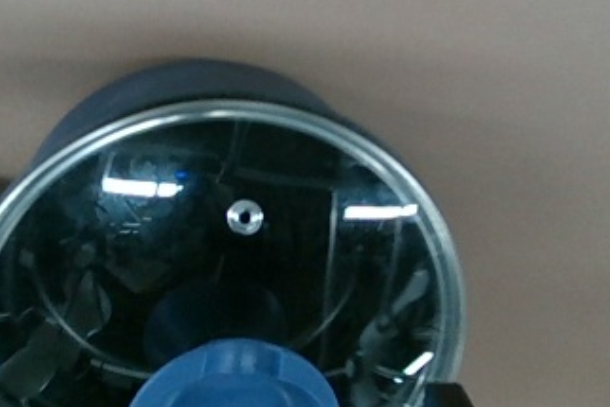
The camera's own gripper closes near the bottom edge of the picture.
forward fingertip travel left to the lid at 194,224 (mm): 75
